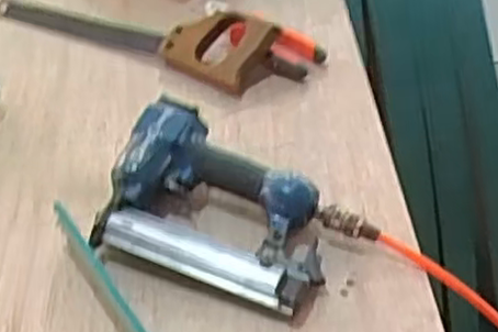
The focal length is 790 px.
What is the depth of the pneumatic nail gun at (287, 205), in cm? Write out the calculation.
Endpoints: (124, 146), (379, 236)
True span ~ 24.9 cm
Span in pixels = sqrt((379 - 124)**2 + (236 - 146)**2) = 270 px
Depth = focal length * true span / span in pixels = 790 * 24.9 / 270 = 72.9 cm
